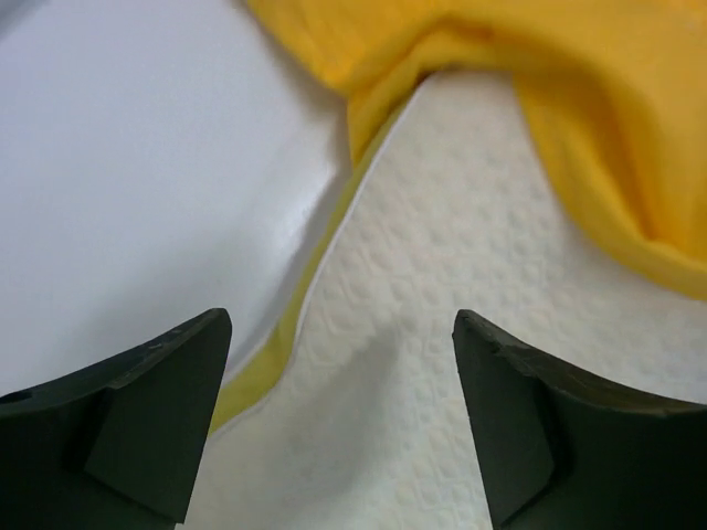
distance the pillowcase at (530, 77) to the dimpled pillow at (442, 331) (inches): 5.1
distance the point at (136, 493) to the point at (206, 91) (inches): 7.4
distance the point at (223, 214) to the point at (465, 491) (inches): 7.1
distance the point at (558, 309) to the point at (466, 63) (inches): 5.0
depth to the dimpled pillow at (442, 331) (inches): 8.0
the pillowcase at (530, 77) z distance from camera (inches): 8.1
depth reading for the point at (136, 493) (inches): 3.5
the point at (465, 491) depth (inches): 8.1
